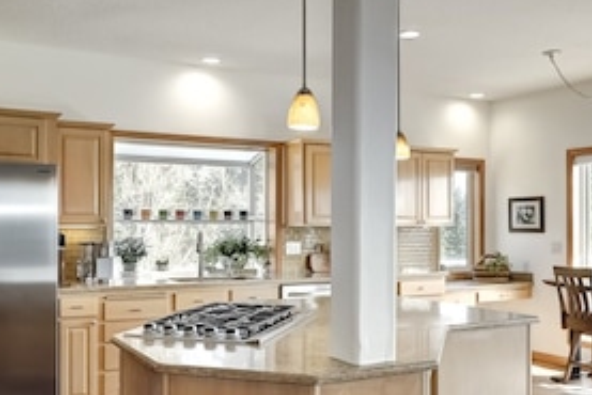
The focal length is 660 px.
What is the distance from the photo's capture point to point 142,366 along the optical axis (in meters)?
2.35

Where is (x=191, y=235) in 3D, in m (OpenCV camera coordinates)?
(-0.91, 0.34, 5.63)

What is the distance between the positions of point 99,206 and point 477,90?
3.83 metres

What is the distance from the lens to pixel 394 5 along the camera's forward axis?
219 centimetres

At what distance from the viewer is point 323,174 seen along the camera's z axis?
5766mm

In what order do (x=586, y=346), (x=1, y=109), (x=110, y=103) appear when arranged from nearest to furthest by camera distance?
(x=1, y=109) → (x=110, y=103) → (x=586, y=346)

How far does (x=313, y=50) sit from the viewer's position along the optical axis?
5.10m

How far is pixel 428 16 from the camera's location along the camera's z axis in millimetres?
4221

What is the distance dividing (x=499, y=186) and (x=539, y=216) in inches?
24.6

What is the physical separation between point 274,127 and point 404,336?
11.3 feet

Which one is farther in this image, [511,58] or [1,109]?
[511,58]

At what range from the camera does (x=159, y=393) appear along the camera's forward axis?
84.5 inches

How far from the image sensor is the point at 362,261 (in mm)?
2145

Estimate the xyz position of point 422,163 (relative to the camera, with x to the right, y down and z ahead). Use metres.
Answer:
(1.17, -0.31, 6.27)

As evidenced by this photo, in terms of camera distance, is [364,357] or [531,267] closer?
[364,357]

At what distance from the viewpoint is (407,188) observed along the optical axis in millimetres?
6165

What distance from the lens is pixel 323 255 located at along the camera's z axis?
5.99m

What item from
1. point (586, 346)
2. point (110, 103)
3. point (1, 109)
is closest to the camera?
point (1, 109)

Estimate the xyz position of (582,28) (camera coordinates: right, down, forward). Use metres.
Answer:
(1.92, -1.13, 4.58)

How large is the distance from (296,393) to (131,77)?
152 inches

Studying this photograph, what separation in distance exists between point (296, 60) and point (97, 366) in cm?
281

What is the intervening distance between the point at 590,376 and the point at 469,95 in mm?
2903

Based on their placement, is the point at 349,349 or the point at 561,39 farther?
the point at 561,39
